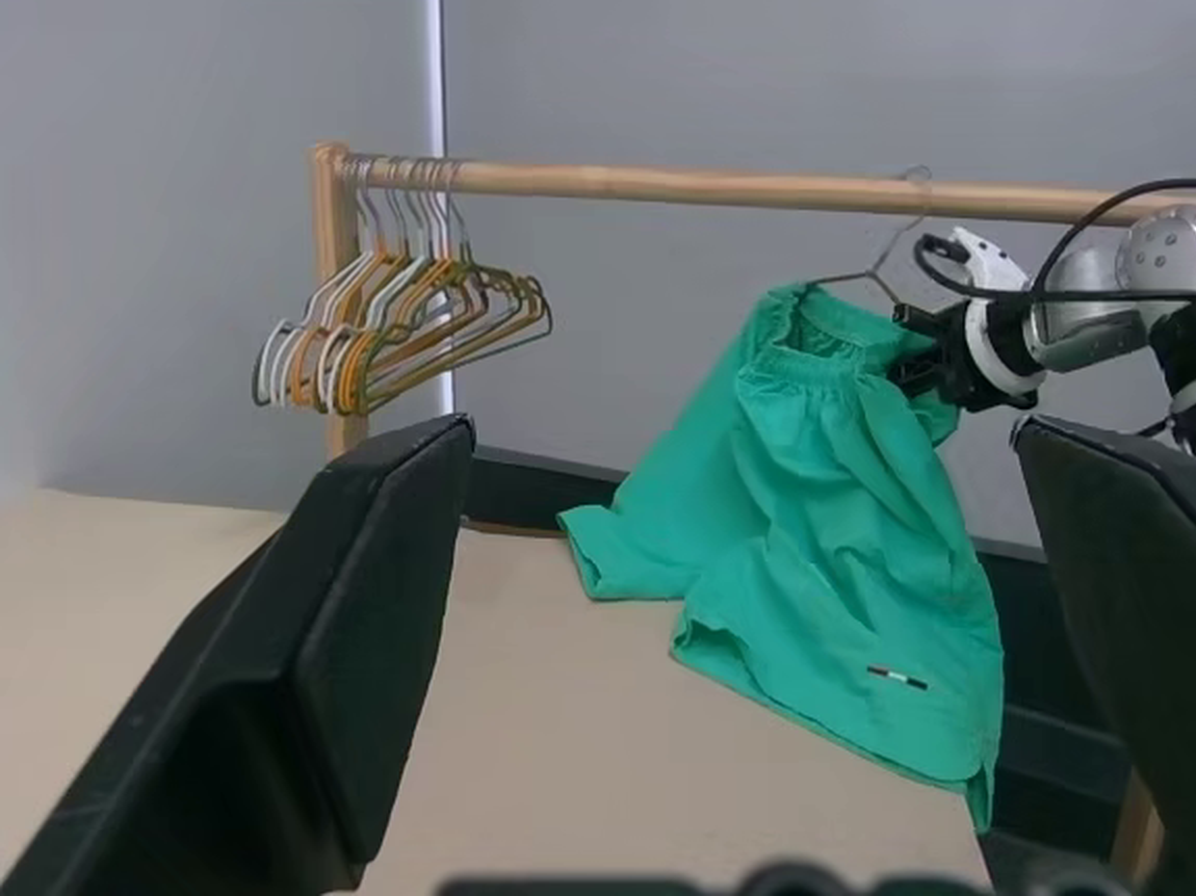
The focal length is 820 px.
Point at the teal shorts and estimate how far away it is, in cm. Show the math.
Position in the image: (833, 502)
Endpoints: (757, 701), (934, 390)
Span in the image = √((934 − 757)² + (701 − 390)²) = 358 px
Actual span ≈ 24.1 cm
Depth = focal length × actual span ÷ span in the image = 820 × 24.1 ÷ 358 = 55.2 cm
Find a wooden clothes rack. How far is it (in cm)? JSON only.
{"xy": [726, 186], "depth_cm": 59.3}
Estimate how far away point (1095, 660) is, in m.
0.088
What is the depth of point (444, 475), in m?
0.094
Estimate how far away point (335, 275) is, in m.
0.695
